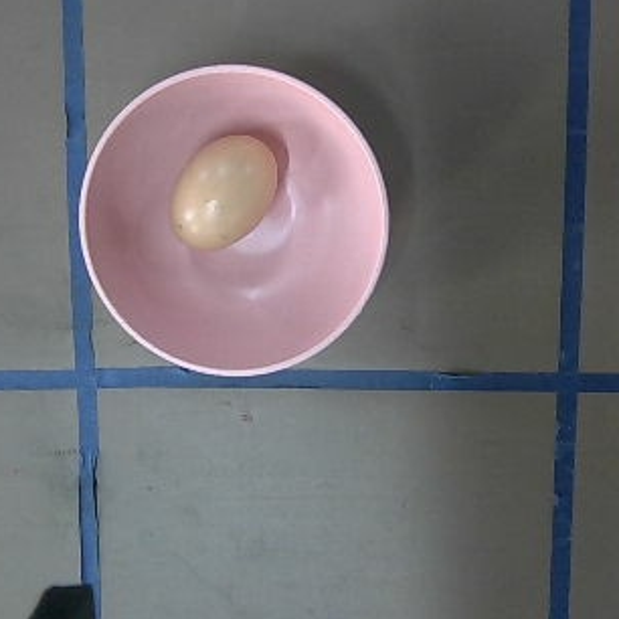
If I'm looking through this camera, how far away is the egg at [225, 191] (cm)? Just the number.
42.4
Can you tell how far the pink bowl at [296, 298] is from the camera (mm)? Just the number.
443
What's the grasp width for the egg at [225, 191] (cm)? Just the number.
5.8
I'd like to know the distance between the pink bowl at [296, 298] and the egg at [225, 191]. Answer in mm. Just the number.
62
